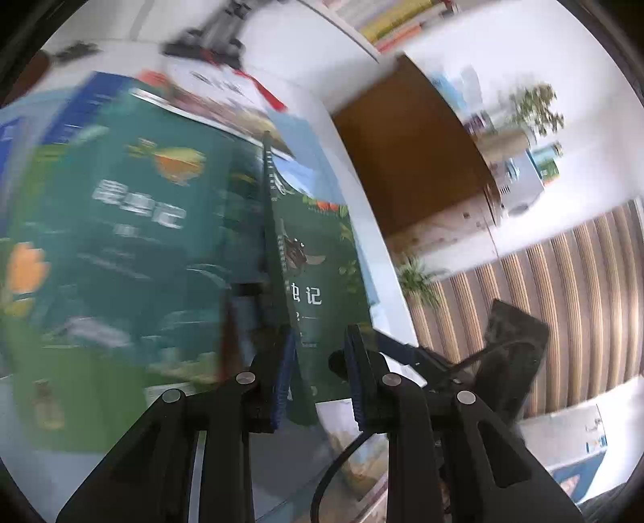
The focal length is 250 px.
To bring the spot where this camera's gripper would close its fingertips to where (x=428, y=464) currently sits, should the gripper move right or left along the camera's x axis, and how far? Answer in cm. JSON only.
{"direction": "right", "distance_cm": 2.7}

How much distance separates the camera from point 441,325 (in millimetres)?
1684

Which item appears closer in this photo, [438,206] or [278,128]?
[278,128]

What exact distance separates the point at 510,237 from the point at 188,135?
1729 millimetres

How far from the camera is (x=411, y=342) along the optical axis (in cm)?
39.4

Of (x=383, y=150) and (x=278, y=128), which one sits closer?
(x=278, y=128)

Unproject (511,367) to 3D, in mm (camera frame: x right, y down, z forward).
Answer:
(138, 71, 128)

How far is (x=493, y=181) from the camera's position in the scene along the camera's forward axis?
0.352 metres

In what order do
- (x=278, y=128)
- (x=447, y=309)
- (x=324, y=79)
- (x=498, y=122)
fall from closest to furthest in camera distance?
(x=278, y=128)
(x=324, y=79)
(x=498, y=122)
(x=447, y=309)

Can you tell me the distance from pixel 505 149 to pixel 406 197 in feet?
1.161

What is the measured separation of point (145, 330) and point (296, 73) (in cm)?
53.1

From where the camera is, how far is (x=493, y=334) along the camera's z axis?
186 millimetres

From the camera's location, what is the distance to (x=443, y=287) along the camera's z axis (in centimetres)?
163.3

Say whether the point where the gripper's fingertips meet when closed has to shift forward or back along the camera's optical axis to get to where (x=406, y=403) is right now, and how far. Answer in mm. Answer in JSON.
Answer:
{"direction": "back", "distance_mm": 66}

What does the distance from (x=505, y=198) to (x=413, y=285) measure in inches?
40.75

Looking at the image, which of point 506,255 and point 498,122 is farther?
point 506,255

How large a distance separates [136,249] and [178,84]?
8.30 inches

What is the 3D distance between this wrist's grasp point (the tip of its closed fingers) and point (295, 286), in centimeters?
4.5

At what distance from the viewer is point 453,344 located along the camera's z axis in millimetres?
1636

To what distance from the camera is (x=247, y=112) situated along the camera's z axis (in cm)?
25.1

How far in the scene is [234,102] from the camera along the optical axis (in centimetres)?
24.4

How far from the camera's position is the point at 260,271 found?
0.645 ft

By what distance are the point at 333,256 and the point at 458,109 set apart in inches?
23.40

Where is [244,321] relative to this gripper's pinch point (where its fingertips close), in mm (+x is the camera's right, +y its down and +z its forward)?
(-54, 3, 42)

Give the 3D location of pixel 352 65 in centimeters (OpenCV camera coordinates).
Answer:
(7.3, -45.3, 41.0)

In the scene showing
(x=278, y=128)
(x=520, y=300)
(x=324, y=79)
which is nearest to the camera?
(x=278, y=128)

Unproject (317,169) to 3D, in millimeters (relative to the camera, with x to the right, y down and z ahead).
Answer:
(-3, -141, 335)
